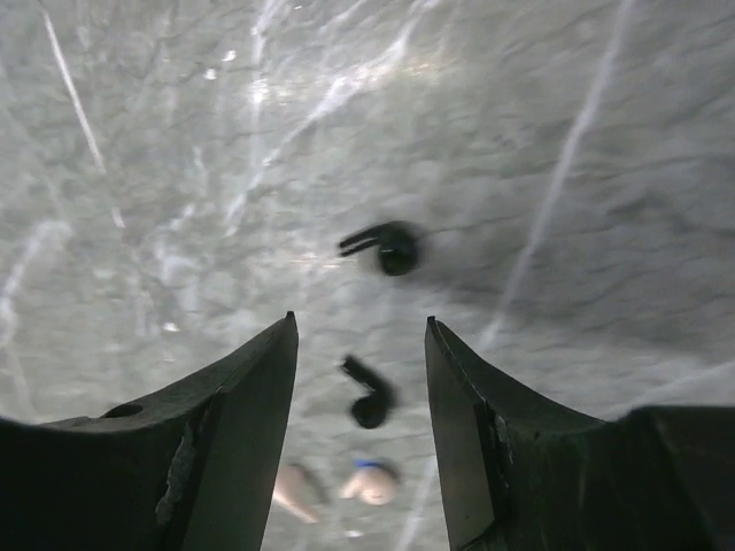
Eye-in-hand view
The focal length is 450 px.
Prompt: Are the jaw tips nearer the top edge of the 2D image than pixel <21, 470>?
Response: Yes.

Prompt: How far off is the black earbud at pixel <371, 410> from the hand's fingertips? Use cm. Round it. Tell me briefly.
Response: Something like 5 centimeters.

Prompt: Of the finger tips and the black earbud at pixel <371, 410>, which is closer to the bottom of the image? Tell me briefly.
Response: The black earbud at pixel <371, 410> is nearer the bottom of the image than the finger tips.

